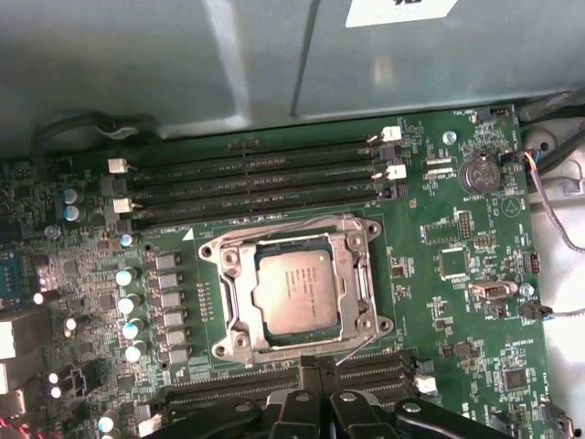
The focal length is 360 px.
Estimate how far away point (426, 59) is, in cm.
13.9
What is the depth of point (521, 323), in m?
0.21
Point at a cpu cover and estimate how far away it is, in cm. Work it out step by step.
Location: (240, 302)
Opposite edges: (222, 300), (372, 282)
Size in the image = sqrt((372 - 222)**2 + (300 - 282)**2) = 151 px
Real size ~ 8.3 cm
Distance = focal length * real size / size in the image = 360 * 8.3 / 151 = 19.8 cm
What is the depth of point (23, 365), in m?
0.18
